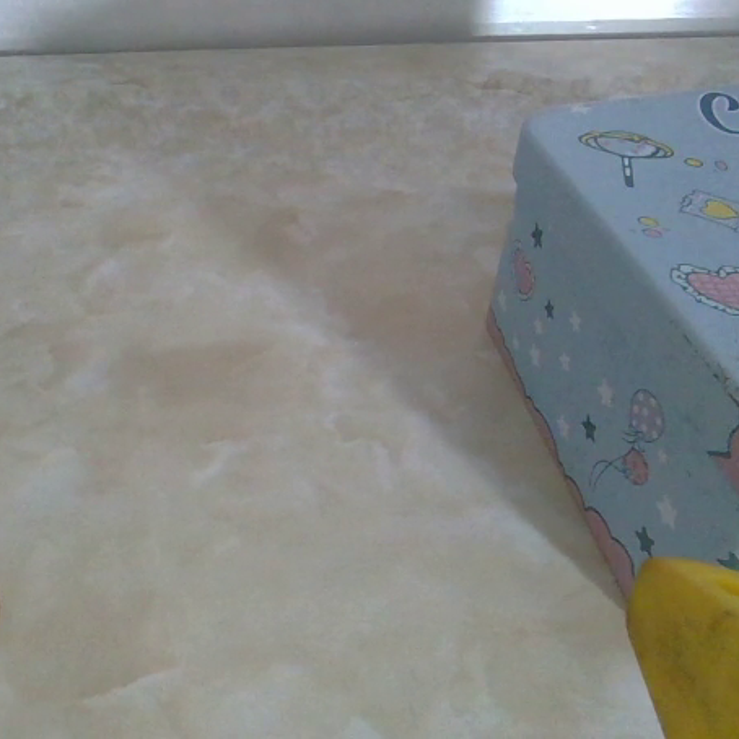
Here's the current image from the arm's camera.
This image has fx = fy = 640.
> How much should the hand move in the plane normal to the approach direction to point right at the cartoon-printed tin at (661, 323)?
Right by 2.8 inches, up by 0.8 inches.
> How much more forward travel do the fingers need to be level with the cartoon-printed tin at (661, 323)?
1.9 inches.
